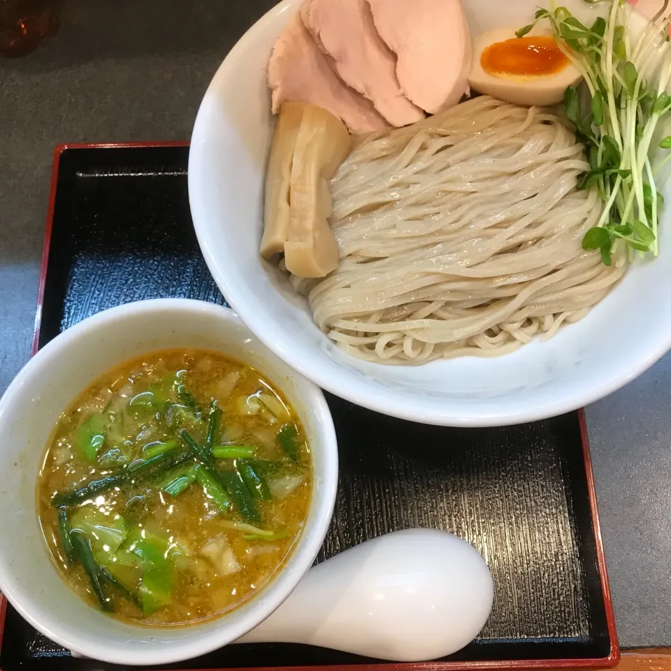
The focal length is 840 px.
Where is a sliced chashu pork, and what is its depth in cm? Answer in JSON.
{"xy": [315, 80], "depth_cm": 40.2}
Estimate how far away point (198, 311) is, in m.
0.37
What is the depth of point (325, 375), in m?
0.35
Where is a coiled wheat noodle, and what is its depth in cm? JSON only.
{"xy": [461, 238], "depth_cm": 40.0}
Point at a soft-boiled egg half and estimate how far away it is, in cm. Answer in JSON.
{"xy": [521, 67], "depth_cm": 40.4}
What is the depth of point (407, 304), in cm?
39.9
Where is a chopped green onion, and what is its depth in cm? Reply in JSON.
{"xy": [122, 477], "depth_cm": 38.1}
